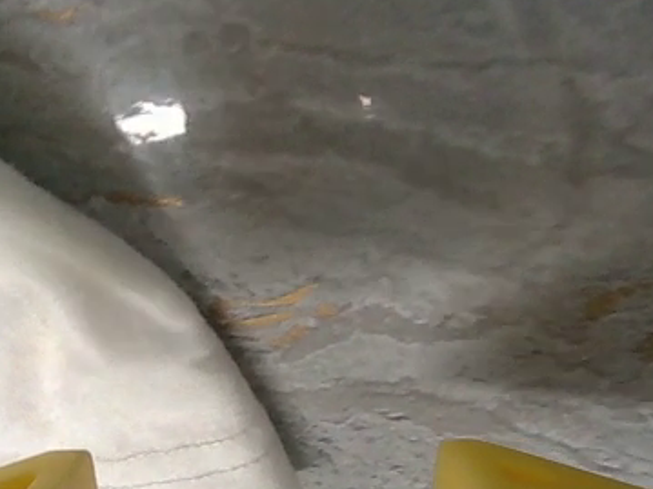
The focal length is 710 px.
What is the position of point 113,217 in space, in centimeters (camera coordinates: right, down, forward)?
(-3.2, -0.4, 10.3)

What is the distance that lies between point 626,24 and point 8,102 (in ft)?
0.25

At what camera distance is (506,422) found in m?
0.11

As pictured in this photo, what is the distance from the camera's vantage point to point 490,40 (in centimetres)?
7.7

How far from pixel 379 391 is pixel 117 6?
69mm

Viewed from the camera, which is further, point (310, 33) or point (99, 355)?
point (99, 355)

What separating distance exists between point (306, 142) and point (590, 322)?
4.4 cm

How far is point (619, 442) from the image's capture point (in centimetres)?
11.0

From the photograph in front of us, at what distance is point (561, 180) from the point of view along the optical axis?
8.5 cm

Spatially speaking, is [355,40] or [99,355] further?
[99,355]

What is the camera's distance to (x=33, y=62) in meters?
0.09

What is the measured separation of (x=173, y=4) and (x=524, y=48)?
0.130ft

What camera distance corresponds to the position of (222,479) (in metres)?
0.12

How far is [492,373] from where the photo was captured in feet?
0.35

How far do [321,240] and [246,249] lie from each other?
11 mm

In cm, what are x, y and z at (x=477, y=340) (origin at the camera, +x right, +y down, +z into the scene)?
(2.1, 1.3, 10.3)

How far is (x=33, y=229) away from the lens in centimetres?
9.6

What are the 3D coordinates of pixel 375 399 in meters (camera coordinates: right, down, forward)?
(0.007, 0.024, 0.114)

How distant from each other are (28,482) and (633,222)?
77 millimetres

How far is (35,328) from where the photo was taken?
106mm

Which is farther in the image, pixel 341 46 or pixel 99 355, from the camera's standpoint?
pixel 99 355
